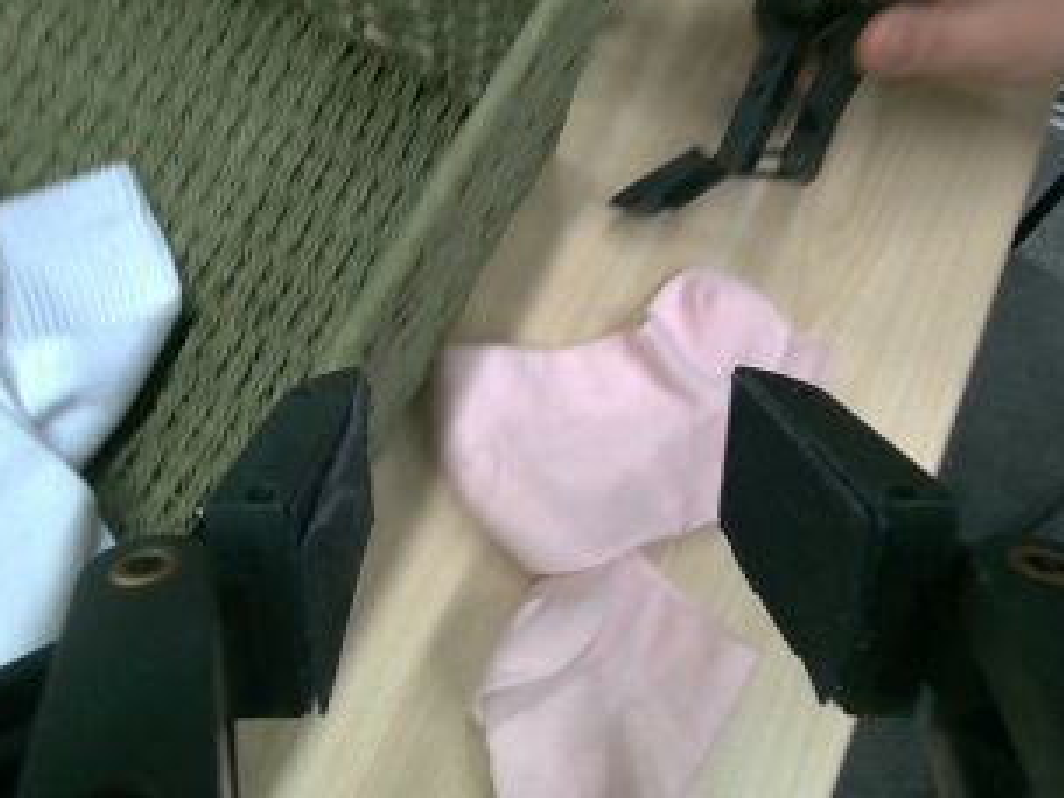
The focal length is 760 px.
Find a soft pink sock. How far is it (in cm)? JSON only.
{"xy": [586, 425], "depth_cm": 27.9}
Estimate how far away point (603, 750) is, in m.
0.250
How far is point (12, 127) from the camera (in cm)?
27.7
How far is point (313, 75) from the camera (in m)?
0.297
